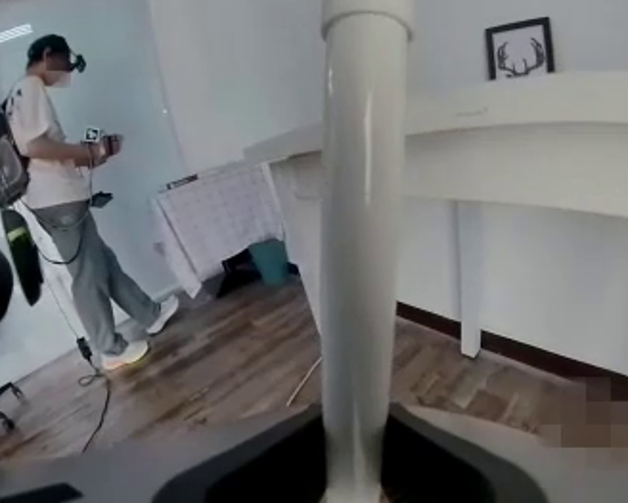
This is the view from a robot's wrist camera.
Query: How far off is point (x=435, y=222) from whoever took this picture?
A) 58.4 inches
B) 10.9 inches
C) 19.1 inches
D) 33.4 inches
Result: D)
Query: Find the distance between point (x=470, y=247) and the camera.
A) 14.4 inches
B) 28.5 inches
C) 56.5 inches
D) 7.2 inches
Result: B)
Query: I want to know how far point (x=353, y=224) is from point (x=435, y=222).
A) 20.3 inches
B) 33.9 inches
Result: B)
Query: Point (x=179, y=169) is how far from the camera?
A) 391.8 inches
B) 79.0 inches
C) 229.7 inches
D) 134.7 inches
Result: B)
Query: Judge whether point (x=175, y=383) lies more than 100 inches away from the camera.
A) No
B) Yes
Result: A)
